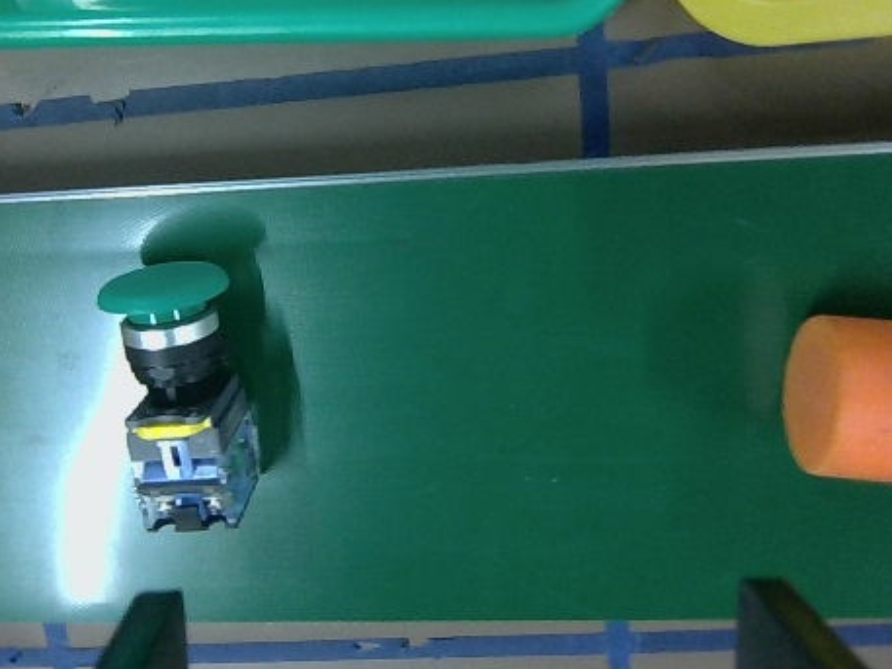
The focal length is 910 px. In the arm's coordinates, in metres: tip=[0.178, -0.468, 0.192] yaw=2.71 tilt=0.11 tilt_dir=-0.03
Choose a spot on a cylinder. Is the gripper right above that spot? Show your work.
Cylinder: pixel (889, 400)
Spot straight below the gripper: (468, 397)
Error right in the picture ≈ 0.116 m
Error up in the picture ≈ 0.008 m
Picture right, in the arm's axes = (cos(yaw), sin(yaw)) = (cos(2.71), sin(2.71)) = (-0.908, 0.418)
Picture up, in the arm's axes = (-sin(yaw), cos(yaw)) = (-0.418, -0.908)
Move = error right · picture right + error up · picture up = 0.116 · (-0.908, 0.418) + 0.008 · (-0.418, -0.908) = (-0.109, 0.041) m
New position = tip + move = (0.178, -0.468) + (-0.109, 0.041) = (0.069, -0.427) m
Length of the move = √((-0.109)² + 0.041²) = 0.116 m
Lined up (within 0.02 m)? 0.116 ≥ 0.02, so no
